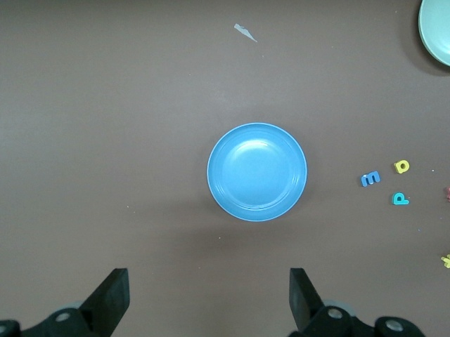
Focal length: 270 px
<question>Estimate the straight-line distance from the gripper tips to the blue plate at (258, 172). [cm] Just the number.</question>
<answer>40.4</answer>
